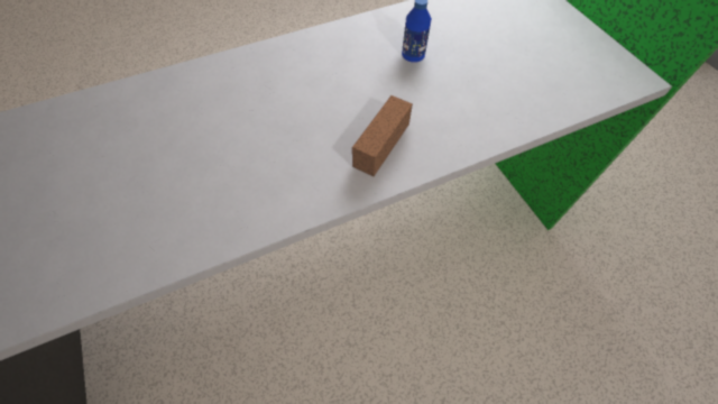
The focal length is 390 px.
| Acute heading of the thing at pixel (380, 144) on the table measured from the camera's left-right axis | 60° |
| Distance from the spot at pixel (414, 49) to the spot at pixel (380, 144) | 32.9 centimetres |
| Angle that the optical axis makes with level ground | 59° |
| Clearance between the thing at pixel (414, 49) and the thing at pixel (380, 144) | 19.2 centimetres |
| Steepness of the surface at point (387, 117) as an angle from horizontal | 0° |
